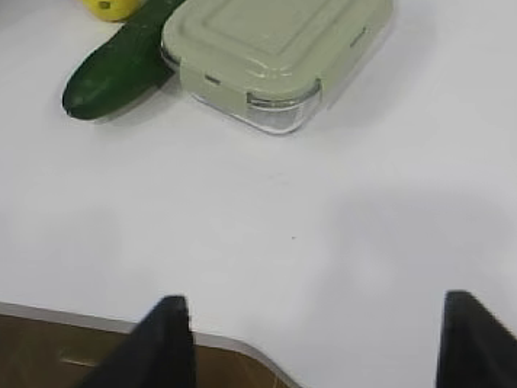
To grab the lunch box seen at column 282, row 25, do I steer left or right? left
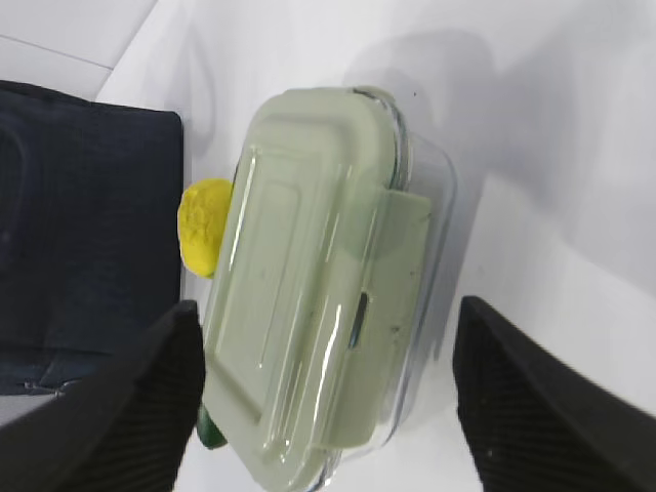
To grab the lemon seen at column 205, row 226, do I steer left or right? left
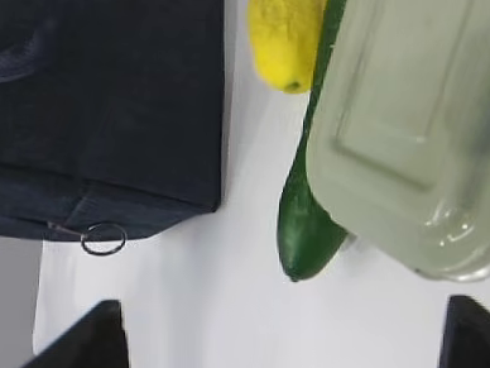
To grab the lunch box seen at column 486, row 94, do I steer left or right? right
